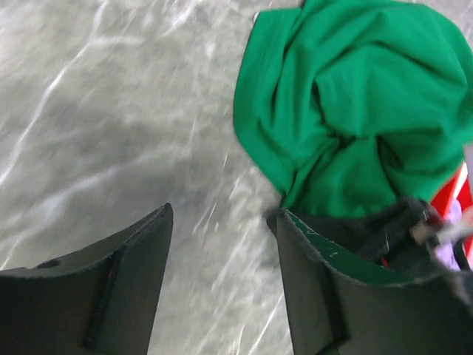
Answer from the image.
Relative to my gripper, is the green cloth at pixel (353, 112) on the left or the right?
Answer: right
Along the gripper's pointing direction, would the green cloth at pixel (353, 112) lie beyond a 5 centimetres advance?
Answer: Yes.
